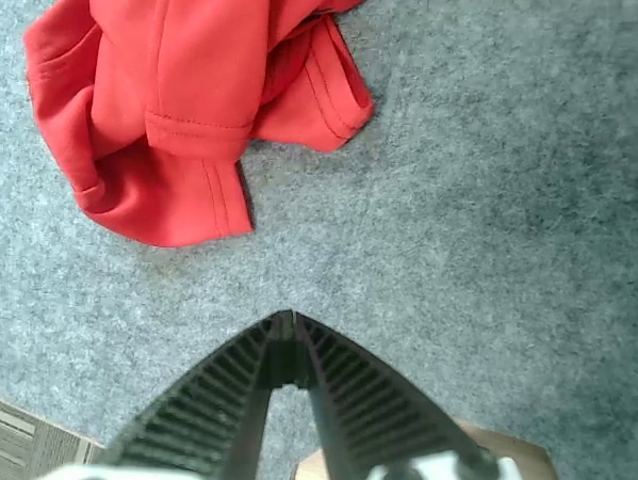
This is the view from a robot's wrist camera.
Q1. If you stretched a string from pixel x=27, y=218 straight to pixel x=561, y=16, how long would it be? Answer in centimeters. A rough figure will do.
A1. approx. 30 centimeters

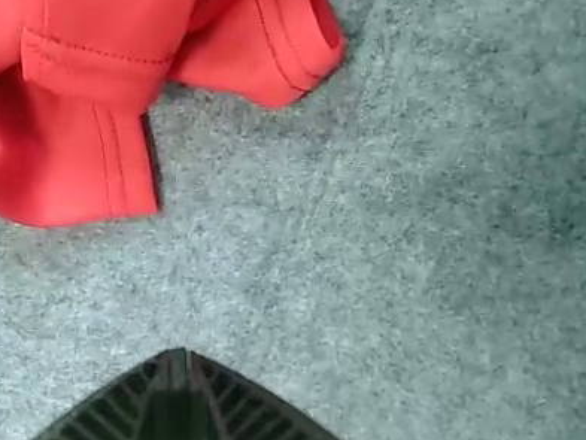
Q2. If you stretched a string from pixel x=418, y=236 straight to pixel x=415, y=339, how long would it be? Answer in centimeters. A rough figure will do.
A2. approx. 4 centimeters

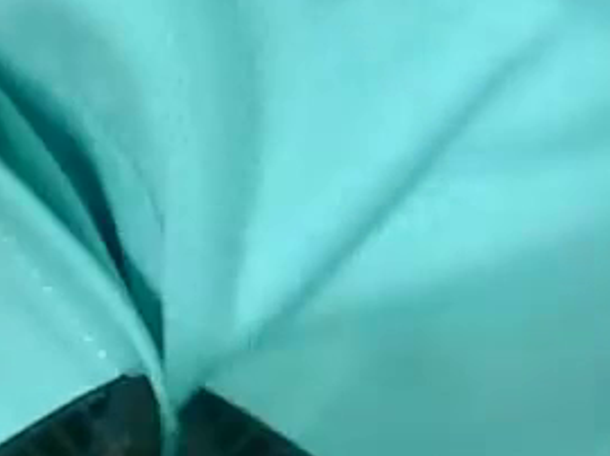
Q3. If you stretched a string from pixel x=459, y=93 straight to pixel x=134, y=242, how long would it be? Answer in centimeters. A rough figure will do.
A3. approx. 4 centimeters

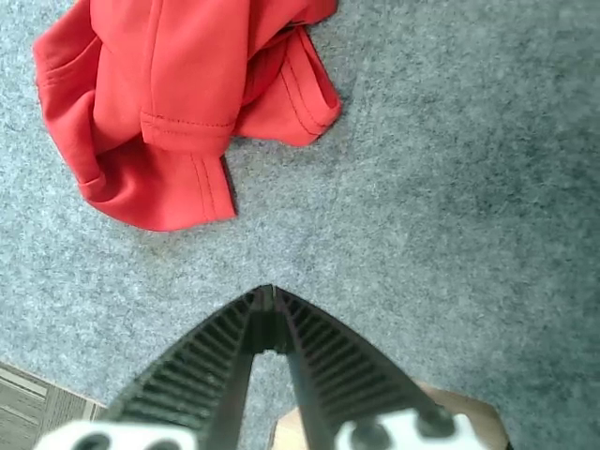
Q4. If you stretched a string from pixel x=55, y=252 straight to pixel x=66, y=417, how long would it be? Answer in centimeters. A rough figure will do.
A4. approx. 104 centimeters

